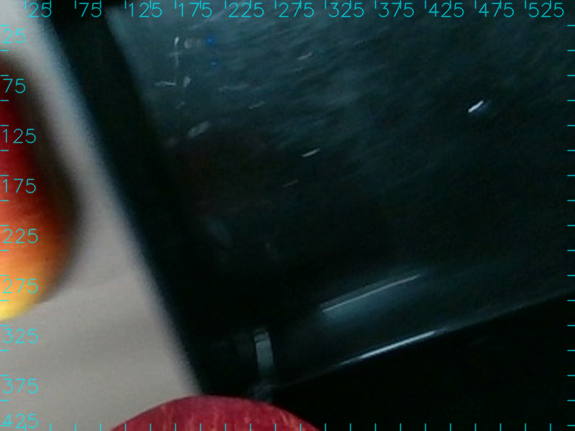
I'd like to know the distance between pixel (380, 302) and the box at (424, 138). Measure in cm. That's roughly 8.8 cm.
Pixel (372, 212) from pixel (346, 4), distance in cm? Best guess: 10.0 cm.
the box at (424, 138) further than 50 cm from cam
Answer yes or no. No
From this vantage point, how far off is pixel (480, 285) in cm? The depth is 35.3 cm.
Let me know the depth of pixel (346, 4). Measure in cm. Roughly 30.6 cm from the viewpoint.
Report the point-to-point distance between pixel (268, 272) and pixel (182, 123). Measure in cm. Close to 8.7 cm.
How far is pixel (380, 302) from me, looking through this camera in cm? The camera is 34.9 cm from pixel (380, 302).
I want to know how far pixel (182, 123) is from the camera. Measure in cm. It's roughly 31.2 cm from the lens.
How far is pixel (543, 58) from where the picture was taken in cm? It's roughly 32.2 cm from the lens.
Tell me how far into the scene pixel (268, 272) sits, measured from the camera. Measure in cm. Somewhere near 33.8 cm.
